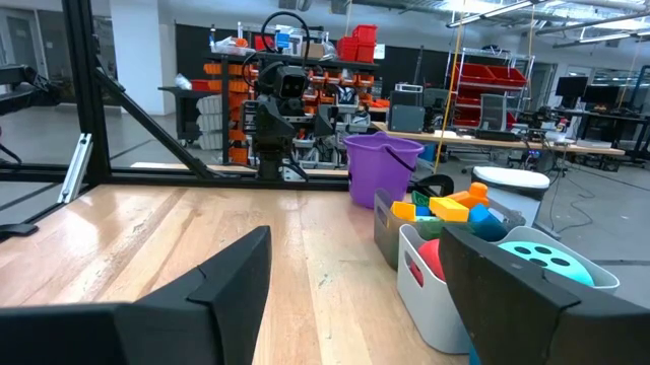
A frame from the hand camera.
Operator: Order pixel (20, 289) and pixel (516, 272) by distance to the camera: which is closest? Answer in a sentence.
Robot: Pixel (516, 272) is in front.
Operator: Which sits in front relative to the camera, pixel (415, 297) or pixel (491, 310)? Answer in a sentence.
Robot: It looks like pixel (491, 310) is nearer.
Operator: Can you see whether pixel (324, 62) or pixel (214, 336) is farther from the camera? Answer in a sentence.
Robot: Pixel (324, 62) is farther.
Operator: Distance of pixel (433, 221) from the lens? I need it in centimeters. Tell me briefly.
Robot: Estimated at 43.6 cm.
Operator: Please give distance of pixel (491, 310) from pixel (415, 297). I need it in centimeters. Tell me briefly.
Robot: About 28.7 cm, straight-line.
